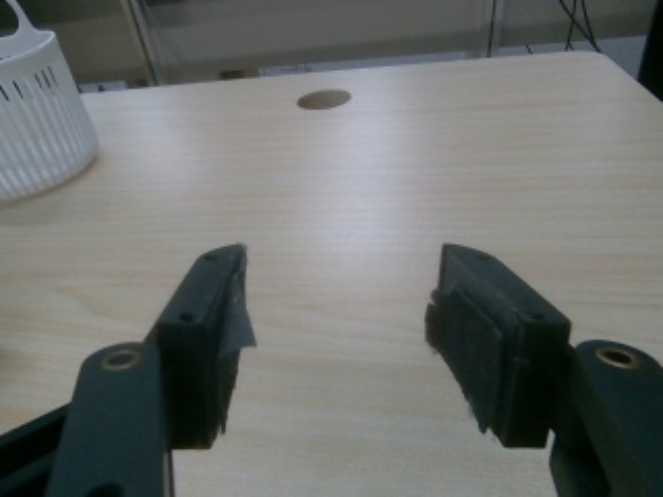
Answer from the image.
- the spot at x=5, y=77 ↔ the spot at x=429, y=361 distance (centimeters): 31.5
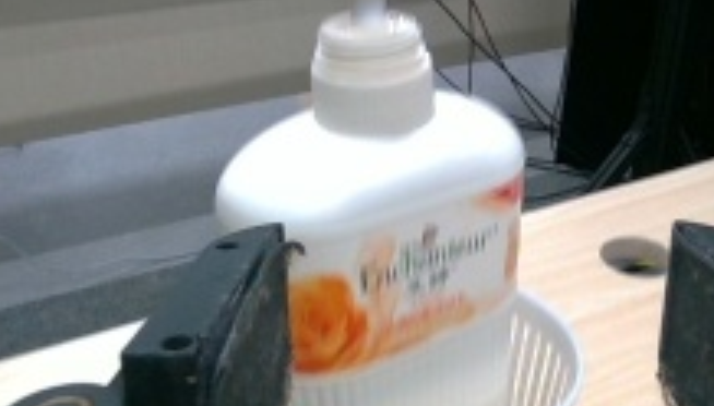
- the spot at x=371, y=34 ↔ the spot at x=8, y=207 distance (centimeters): 200.9
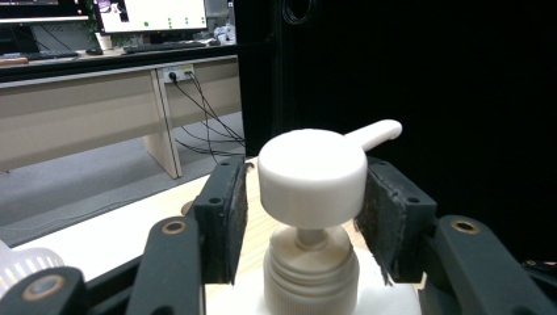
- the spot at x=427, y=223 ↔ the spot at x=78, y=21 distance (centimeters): 204.7
